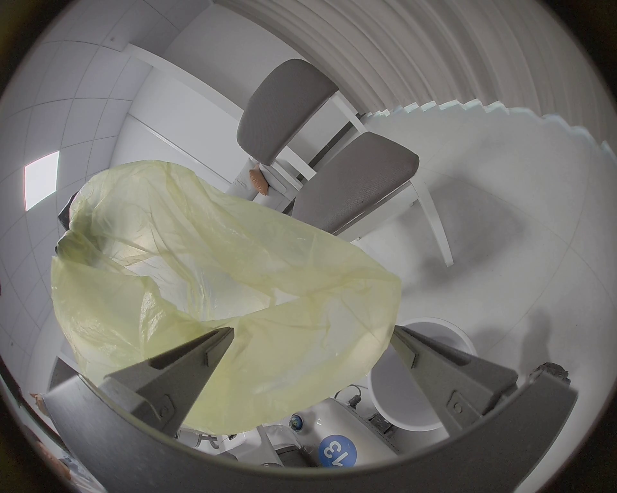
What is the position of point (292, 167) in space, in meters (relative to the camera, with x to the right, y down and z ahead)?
(-0.209, -1.065, 2.109)

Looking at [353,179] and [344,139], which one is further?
[344,139]

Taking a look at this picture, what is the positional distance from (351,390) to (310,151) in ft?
8.415

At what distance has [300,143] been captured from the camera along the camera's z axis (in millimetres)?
2112

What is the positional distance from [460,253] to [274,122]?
0.786 metres

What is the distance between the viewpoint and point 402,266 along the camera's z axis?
2.043 feet

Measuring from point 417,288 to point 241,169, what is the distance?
98.14 inches

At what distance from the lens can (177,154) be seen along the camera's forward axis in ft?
6.180

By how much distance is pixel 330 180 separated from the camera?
1.508 feet

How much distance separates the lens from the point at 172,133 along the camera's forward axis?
168.2cm

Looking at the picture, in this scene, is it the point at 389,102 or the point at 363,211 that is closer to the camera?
the point at 363,211

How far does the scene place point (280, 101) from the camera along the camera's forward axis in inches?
17.13

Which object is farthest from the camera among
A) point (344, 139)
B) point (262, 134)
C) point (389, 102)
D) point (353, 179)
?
point (344, 139)

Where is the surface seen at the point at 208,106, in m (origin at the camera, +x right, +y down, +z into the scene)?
(-1.333, -1.864, 1.584)

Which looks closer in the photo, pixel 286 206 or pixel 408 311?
pixel 408 311

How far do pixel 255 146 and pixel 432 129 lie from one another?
1.173 m

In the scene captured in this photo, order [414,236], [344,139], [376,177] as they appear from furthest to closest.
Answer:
1. [344,139]
2. [414,236]
3. [376,177]

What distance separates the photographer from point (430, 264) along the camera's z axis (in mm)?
531

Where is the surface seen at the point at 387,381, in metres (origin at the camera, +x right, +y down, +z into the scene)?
(0.193, 0.330, 0.314)

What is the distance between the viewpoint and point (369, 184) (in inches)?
12.16

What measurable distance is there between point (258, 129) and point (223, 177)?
2127 mm

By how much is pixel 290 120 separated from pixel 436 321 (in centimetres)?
68.2

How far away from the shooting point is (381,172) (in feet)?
0.977
